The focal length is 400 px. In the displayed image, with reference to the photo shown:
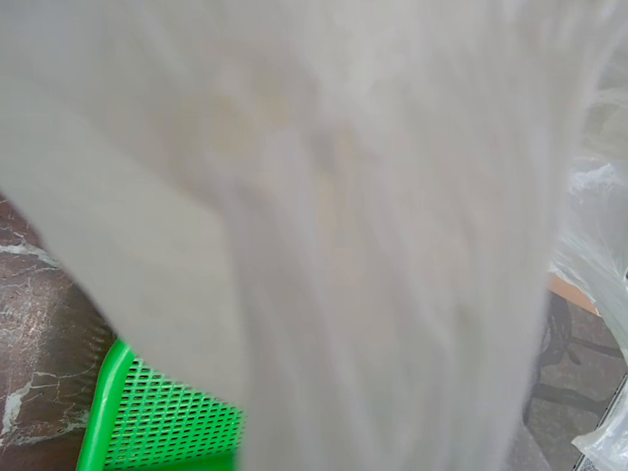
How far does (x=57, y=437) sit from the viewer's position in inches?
12.79

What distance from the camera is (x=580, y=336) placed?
0.744 meters

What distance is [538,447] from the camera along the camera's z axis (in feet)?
2.421

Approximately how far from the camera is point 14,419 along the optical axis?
301 millimetres

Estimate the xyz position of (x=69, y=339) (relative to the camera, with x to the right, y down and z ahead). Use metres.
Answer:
(-0.193, 0.077, 0.307)

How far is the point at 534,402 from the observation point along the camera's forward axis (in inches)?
29.98

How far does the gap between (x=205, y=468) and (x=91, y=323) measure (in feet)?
0.676

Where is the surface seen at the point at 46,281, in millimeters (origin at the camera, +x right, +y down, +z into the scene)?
(-196, 32, 284)

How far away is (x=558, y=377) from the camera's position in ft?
2.455

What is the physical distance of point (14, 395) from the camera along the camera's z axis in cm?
29.5

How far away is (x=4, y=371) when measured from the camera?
0.286 m

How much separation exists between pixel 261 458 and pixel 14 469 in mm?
253

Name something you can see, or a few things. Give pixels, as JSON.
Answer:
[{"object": "bag", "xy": [283, 195]}]
